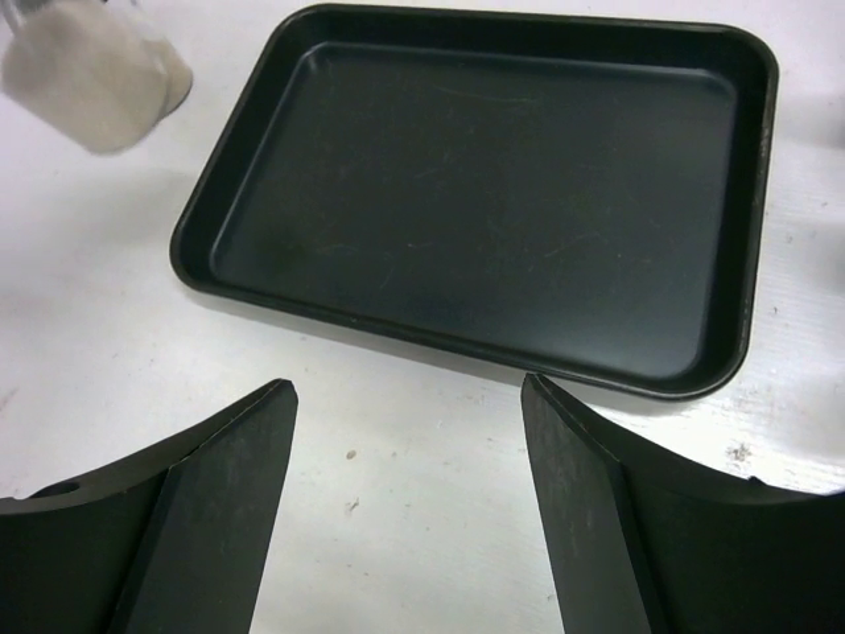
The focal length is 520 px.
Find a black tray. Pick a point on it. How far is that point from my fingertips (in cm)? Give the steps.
Where the fingertips would meet: at (407, 389), depth ≈ 14.9 cm
Black tray: at (526, 192), depth ≈ 32.6 cm
Ahead = object depth - fingertip depth = 32.6 - 14.9 = 17.7 cm
Right of the fingertips ≈ 6.9 cm
Down from the fingertips ≈ -10.1 cm
Straight-line distance = √(ahead² + right² + down²) = √(17.7² + 6.9² + (-10.1)²) = 21.5 cm
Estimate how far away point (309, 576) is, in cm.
27.3
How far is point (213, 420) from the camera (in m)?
0.110
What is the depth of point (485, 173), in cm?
33.7
